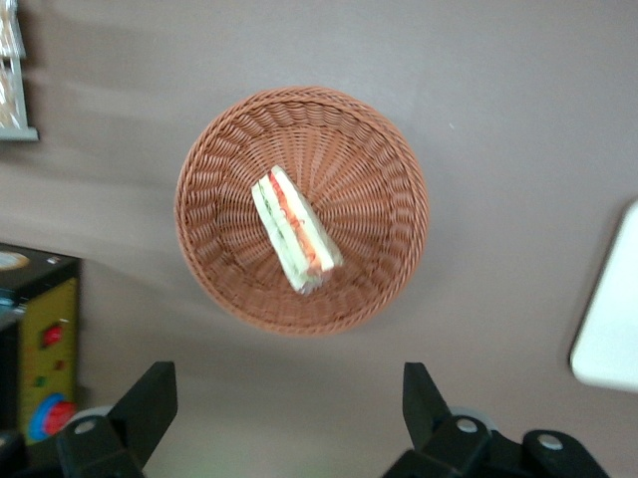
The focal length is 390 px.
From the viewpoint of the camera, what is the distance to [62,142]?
0.48 m

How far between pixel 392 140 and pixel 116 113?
0.34 meters

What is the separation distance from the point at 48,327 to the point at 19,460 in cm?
45.6

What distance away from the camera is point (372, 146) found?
45.2 centimetres

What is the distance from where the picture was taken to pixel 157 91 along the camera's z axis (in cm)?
46.3

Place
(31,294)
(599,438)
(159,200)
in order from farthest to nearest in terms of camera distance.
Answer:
(599,438)
(159,200)
(31,294)

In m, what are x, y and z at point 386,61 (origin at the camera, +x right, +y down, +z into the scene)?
(0.075, -0.214, 0.450)

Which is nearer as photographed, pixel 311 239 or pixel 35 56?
pixel 311 239

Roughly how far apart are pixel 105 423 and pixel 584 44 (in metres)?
0.57

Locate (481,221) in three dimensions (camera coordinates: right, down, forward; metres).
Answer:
(0.207, -0.029, 0.499)

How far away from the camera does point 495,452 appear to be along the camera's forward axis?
99mm

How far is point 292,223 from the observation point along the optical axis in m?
0.41

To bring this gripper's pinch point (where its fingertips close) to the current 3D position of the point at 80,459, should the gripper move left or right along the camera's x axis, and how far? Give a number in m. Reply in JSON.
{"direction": "left", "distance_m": 0.045}

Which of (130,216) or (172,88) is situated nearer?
(172,88)

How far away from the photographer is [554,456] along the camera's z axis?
90 mm

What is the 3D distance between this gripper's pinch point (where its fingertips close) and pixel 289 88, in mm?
328

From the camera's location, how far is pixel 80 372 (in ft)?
1.86

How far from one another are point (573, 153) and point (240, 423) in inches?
23.27

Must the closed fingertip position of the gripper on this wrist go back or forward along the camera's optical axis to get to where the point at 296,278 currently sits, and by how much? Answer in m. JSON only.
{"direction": "forward", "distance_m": 0.224}

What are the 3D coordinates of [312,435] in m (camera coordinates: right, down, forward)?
(-0.014, 0.293, 0.588)

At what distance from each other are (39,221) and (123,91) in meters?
0.21

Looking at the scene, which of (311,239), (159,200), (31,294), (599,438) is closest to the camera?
(311,239)

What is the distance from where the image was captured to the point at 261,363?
558 mm

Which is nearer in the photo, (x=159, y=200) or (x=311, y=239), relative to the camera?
(x=311, y=239)

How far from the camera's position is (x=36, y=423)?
478 mm

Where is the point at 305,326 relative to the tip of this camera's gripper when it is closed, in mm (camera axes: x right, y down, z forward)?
(-8, 51, 323)

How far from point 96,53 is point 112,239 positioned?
0.746 feet
